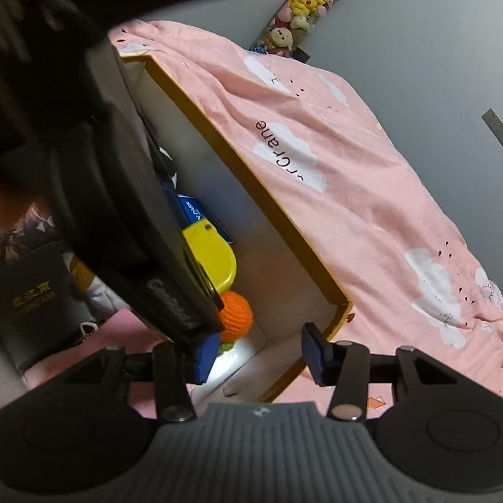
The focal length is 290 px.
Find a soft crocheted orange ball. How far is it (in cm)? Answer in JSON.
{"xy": [236, 317], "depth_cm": 20.7}
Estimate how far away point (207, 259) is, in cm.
17.9
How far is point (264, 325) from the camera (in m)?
0.262
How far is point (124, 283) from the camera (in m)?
0.065
